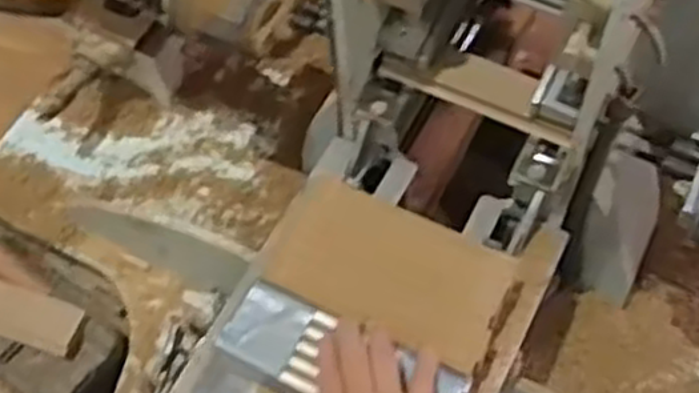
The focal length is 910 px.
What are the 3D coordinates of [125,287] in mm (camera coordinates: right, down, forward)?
(-223, 90, 932)

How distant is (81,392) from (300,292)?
0.30 meters

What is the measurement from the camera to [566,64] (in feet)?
2.00

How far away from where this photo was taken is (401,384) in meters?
0.63

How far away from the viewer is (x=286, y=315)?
681 millimetres

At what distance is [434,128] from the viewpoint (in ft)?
3.15

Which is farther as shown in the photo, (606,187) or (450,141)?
(450,141)

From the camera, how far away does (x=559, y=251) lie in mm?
740

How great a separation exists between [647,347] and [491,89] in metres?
0.31

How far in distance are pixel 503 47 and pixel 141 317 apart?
48.4cm

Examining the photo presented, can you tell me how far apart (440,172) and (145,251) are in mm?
310

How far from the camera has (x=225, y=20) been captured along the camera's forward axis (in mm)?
763

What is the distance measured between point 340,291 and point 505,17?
18.39 inches

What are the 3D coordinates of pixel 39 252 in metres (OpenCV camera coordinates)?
(-0.323, 0.057, 0.974)

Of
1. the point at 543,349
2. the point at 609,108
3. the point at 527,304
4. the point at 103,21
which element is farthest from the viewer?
the point at 103,21

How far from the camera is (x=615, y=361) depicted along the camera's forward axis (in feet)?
2.85

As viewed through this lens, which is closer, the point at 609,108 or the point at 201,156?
the point at 609,108

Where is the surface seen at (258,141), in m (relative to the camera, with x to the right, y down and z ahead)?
(-0.099, -0.060, 1.010)

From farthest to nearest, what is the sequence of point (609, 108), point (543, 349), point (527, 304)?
1. point (543, 349)
2. point (527, 304)
3. point (609, 108)

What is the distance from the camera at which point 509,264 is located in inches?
27.29

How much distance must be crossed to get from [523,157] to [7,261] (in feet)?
1.72

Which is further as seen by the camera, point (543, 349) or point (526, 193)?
point (543, 349)

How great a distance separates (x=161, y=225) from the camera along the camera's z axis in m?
0.84
